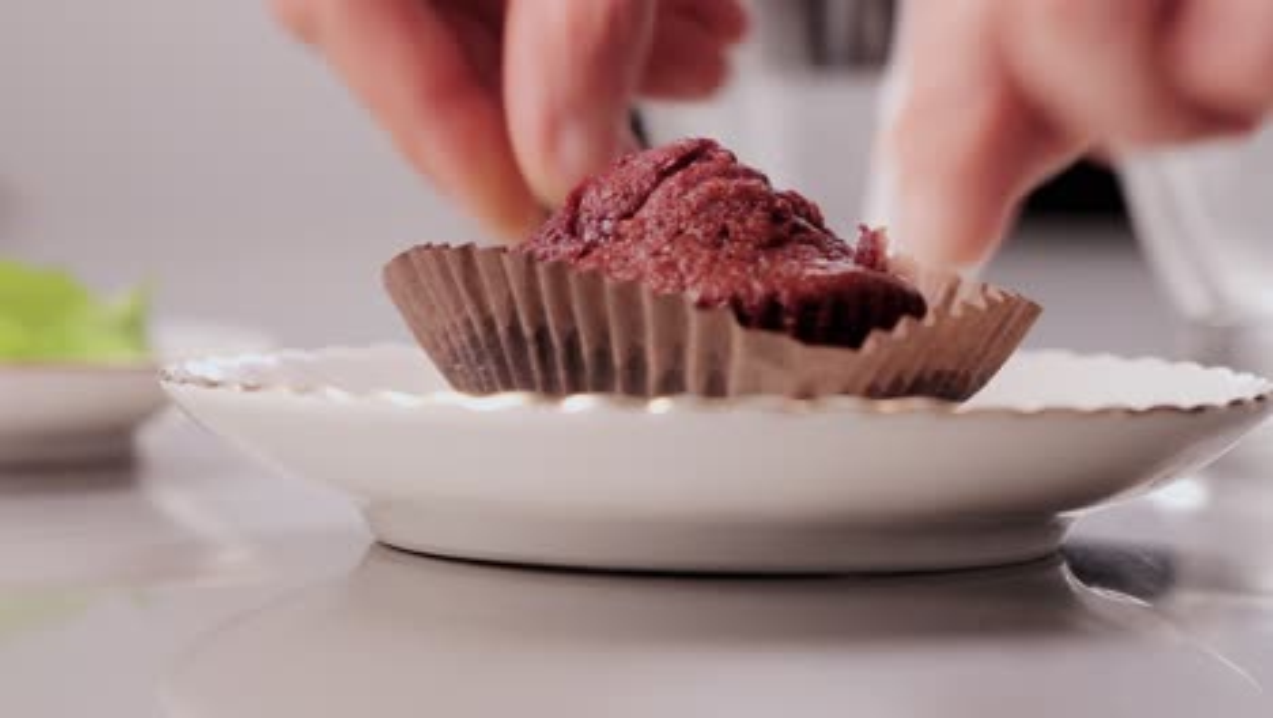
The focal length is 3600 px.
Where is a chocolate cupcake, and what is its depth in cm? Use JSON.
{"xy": [700, 297], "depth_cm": 42.6}
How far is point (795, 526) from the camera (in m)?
0.401
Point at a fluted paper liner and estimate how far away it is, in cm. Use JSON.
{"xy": [678, 338], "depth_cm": 42.3}
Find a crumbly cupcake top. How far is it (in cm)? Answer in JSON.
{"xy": [727, 246], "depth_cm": 43.9}
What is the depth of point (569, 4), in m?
0.458
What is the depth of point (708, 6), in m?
0.520
